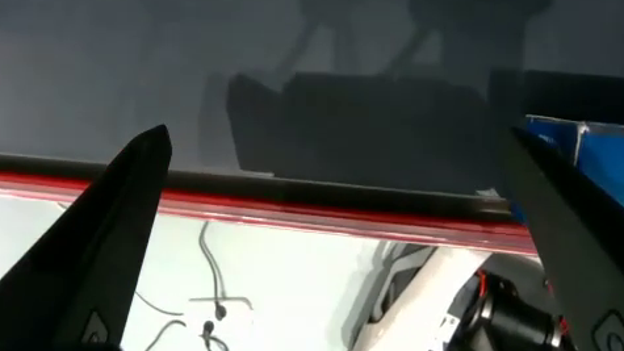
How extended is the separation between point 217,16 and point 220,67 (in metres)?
0.021

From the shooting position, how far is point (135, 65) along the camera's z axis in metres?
0.182

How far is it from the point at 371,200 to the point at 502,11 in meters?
0.088

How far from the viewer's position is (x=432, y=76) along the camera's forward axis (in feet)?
0.542

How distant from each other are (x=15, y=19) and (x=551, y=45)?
0.734 feet

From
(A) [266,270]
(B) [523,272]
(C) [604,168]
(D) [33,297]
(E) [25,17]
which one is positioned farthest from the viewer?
(A) [266,270]

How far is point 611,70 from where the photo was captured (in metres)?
0.156

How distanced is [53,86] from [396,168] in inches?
6.09

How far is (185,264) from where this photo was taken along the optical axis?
1.270 meters

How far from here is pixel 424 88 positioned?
16.7 centimetres

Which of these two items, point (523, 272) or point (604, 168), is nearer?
point (604, 168)

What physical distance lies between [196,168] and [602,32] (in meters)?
0.165

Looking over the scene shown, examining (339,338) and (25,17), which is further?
(339,338)

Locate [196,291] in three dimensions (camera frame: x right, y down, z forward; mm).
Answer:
(-343, 342, 1288)

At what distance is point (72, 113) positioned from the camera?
0.621 feet

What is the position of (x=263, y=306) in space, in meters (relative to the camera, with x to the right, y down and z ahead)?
(-0.141, 0.378, 1.261)

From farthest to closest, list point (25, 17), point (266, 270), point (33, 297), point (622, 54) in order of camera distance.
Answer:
point (266, 270)
point (25, 17)
point (622, 54)
point (33, 297)

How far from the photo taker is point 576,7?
0.154 meters

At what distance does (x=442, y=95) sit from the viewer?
6.54 inches

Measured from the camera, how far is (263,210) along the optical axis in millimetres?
183

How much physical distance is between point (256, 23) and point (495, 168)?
0.111 meters

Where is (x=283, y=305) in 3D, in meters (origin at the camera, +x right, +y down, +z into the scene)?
(-0.083, 0.370, 1.246)

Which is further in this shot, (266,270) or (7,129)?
(266,270)
